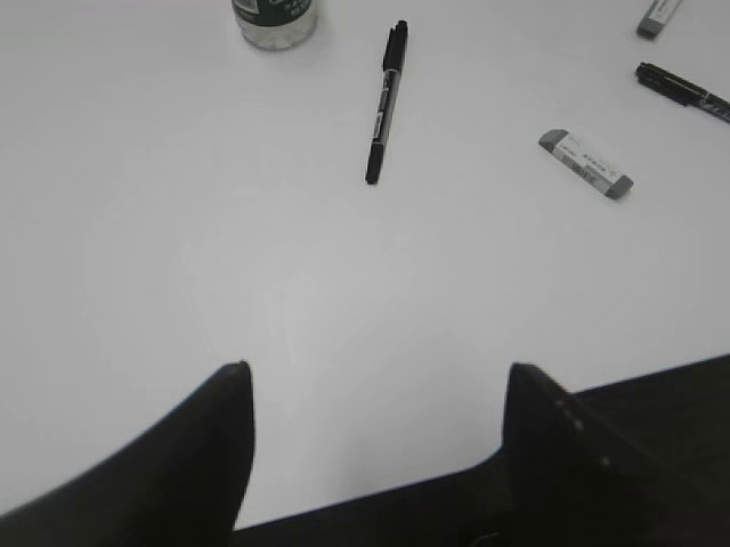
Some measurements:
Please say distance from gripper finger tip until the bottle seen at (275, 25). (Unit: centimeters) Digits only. 34.9
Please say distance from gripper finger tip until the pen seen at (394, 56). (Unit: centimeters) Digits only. 34.0
